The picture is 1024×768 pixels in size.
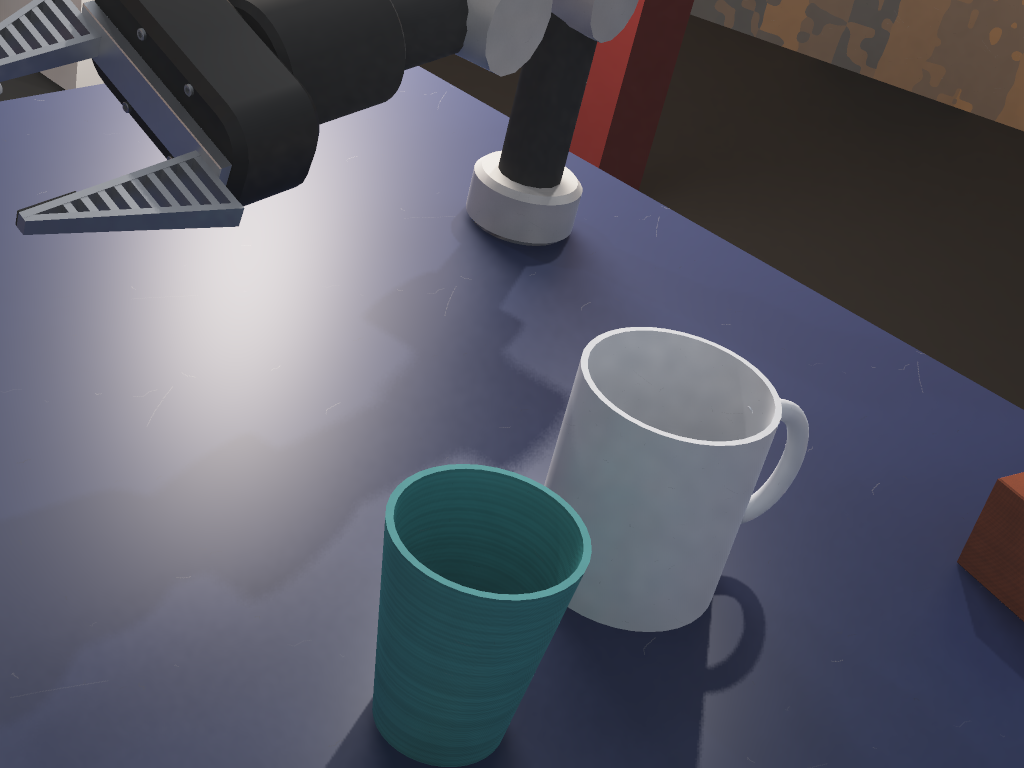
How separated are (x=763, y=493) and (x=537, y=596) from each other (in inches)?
8.65

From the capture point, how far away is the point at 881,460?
82.9 centimetres

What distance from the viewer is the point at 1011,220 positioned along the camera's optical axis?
2.827 m

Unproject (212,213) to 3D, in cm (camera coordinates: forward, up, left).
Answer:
(60.0, 6.7, 11.9)

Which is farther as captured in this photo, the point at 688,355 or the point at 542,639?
the point at 688,355

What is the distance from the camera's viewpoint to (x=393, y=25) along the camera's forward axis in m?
0.672

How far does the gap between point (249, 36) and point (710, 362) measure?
0.246 meters

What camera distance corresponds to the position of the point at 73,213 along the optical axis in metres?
0.575

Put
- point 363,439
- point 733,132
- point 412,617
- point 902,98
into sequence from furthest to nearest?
point 902,98 → point 733,132 → point 363,439 → point 412,617

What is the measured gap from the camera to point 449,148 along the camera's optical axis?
3.427 feet

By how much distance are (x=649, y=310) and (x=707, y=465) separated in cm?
30.6

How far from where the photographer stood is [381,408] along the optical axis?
765mm

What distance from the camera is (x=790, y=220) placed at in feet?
8.551

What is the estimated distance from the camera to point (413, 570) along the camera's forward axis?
1.713ft

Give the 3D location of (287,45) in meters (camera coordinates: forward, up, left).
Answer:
(0.636, 0.142, 0.094)

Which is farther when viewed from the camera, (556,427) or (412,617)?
(556,427)

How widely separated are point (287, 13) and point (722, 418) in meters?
0.262
